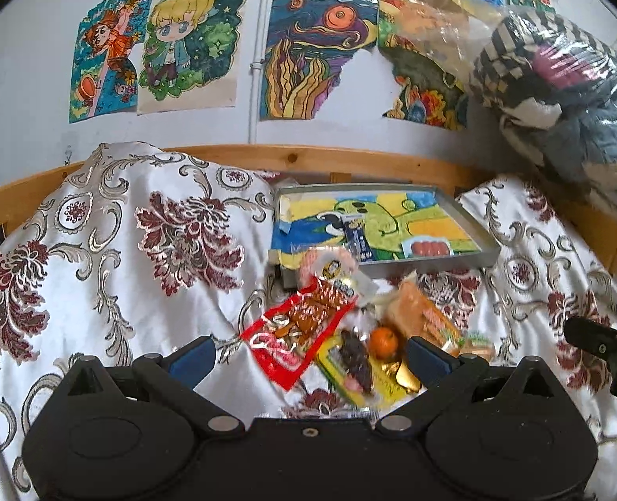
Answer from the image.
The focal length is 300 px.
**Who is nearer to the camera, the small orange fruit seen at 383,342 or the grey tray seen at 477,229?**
the small orange fruit

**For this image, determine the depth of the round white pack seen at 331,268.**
353 mm

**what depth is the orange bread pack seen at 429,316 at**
293 mm

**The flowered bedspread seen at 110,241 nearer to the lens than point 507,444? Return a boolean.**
false

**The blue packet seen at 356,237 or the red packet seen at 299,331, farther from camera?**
the blue packet

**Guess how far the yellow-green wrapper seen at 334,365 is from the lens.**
289 mm

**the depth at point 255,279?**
364 mm

